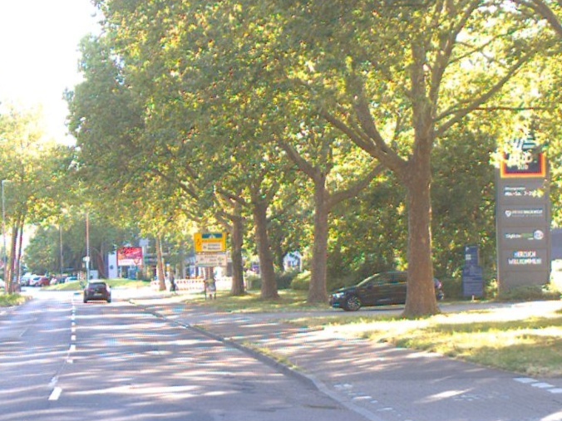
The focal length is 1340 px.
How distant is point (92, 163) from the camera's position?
7375cm

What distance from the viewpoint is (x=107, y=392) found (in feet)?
63.7

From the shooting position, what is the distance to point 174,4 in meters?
40.0

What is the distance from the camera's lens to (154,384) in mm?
20895

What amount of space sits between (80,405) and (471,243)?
46230 mm

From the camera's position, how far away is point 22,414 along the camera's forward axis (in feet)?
52.5

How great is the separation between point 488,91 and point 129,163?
30.2m

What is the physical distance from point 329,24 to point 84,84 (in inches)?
1797

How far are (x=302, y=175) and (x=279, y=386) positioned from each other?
40.3 m

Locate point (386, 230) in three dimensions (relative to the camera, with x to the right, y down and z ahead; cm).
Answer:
(612, 114, 7898)

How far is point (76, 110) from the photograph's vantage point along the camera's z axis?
7078cm

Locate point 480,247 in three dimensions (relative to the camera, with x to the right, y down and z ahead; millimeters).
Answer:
(9927, 1804, 67320)

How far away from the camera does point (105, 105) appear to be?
235 ft

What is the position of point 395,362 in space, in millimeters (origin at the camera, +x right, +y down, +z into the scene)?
(2100, 2668, 24753)

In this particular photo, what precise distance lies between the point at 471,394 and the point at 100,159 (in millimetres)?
60226

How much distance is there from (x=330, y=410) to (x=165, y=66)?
23127 mm

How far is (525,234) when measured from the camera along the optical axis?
5871 centimetres

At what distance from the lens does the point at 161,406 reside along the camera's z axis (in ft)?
56.6
